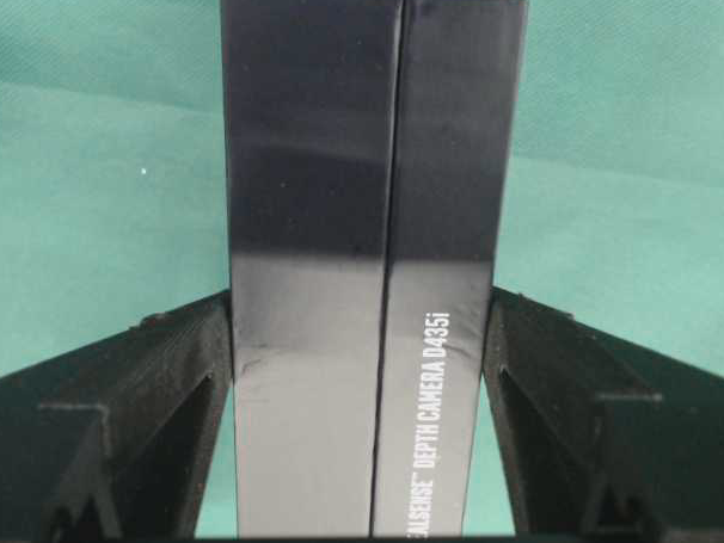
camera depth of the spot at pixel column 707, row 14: 0.242 metres.
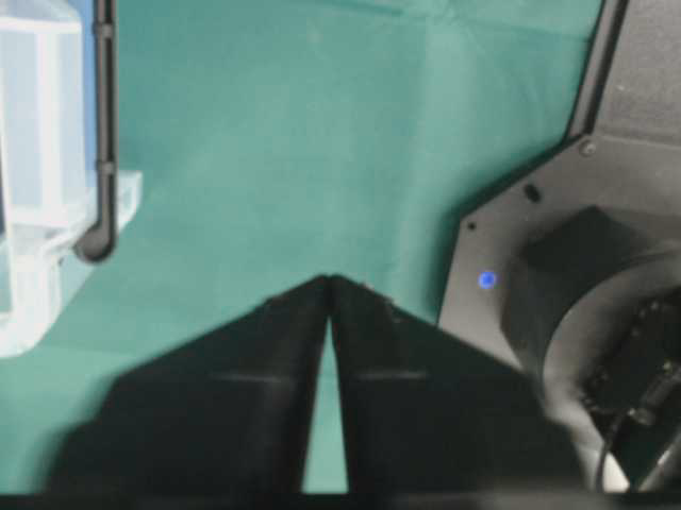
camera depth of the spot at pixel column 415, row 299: 0.451 metres.
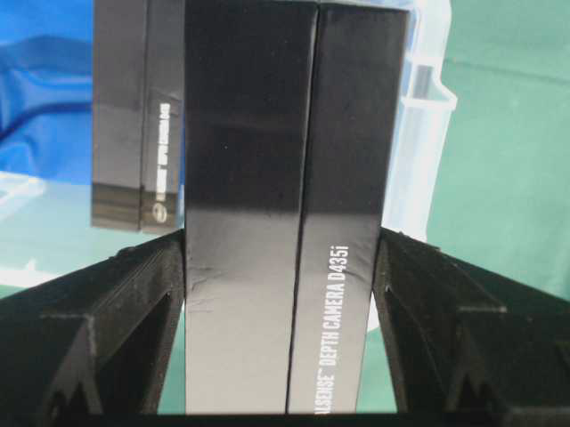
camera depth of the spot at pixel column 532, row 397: 0.078 metres.
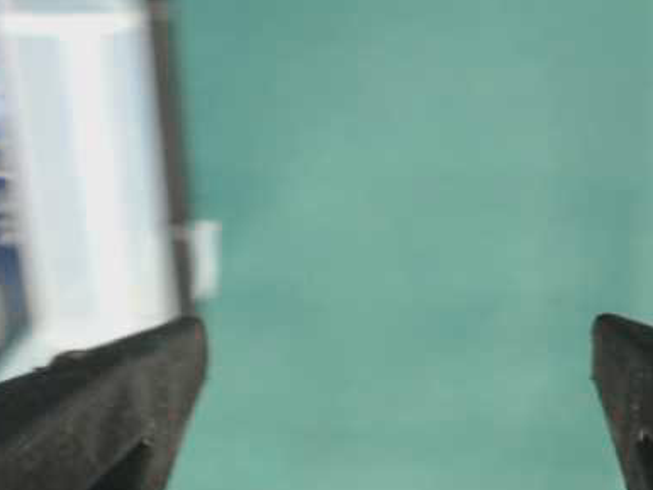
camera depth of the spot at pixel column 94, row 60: 0.233 metres.
